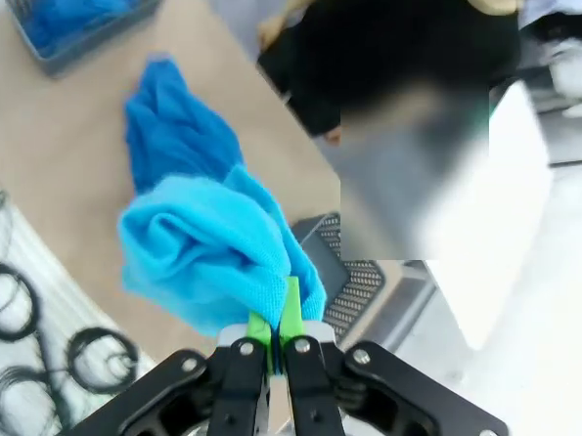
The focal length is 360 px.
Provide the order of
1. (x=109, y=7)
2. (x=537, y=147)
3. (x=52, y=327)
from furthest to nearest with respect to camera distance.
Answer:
(x=537, y=147)
(x=52, y=327)
(x=109, y=7)

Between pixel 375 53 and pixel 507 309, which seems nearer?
pixel 375 53

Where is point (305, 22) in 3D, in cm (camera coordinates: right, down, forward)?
(3.7, -49.8, 81.3)

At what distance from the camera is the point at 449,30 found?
1.987 feet

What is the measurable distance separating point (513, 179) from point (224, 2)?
1707 mm

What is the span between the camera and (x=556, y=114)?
7.195ft

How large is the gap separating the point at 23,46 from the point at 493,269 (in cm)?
160.4

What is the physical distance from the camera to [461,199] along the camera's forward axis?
43.69 inches

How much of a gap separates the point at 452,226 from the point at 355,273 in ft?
1.500

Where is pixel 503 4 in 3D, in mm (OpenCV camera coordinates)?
(408, -414, 507)

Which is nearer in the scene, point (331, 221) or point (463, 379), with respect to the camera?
point (331, 221)

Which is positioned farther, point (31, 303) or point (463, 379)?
point (463, 379)

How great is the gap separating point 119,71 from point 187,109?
204 mm

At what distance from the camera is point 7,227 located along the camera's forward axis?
618 mm

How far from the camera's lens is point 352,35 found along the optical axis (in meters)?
0.747

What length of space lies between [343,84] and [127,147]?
52.8 centimetres

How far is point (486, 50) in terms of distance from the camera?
59.1 cm

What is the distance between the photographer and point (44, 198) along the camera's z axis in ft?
1.846

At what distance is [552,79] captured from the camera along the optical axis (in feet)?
6.620

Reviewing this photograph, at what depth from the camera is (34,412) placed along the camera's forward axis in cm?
59.7

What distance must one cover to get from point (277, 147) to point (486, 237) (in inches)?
34.80

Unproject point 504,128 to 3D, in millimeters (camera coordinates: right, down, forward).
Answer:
(922, -392, 1313)

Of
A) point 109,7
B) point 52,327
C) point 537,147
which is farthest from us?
point 537,147
